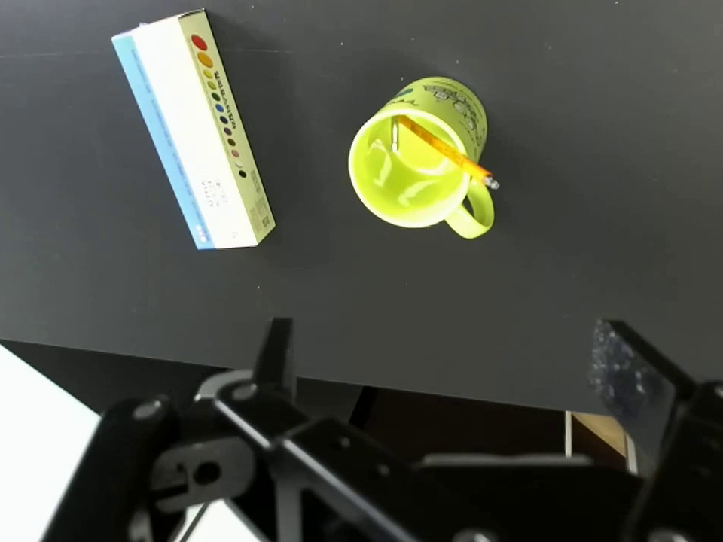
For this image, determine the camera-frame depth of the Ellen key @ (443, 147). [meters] Roughly 0.378 m
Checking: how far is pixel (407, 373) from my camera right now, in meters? Roughly 0.621 m
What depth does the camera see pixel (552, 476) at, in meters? Roughly 0.094 m
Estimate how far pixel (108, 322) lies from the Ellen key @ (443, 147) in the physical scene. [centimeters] Roughly 56.5 cm
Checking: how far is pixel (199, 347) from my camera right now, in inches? Roughly 28.0 in
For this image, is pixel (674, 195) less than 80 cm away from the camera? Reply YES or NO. YES
